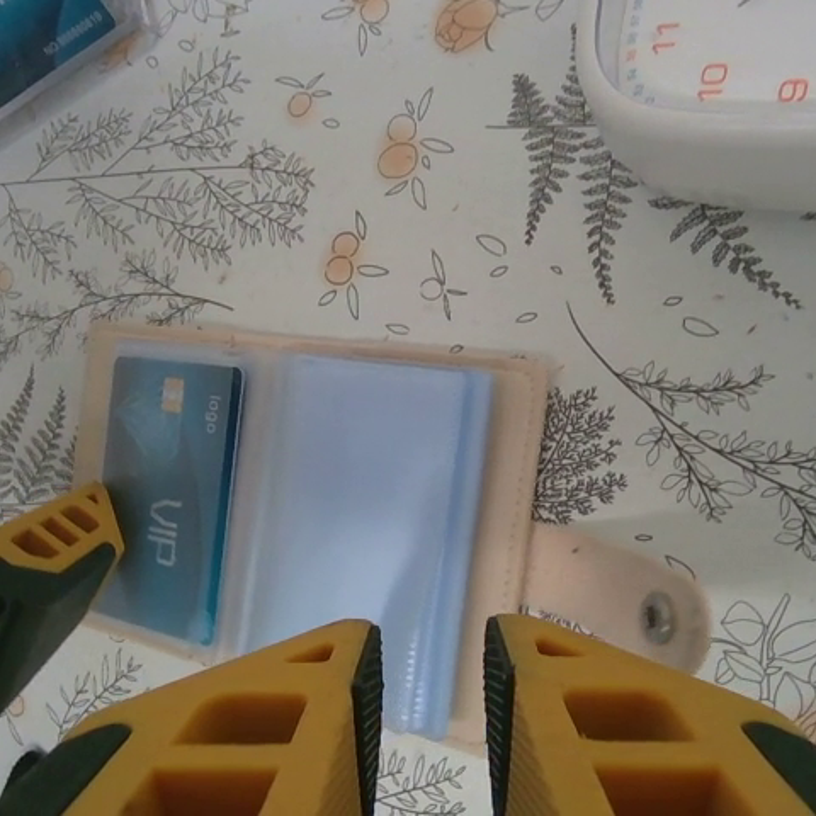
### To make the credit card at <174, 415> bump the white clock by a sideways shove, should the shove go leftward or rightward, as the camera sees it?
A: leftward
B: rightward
B

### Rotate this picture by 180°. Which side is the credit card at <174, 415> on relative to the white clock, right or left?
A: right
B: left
A

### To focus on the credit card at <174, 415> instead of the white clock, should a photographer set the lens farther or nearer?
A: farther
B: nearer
A

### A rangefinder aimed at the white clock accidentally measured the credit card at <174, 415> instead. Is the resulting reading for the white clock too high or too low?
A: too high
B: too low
A

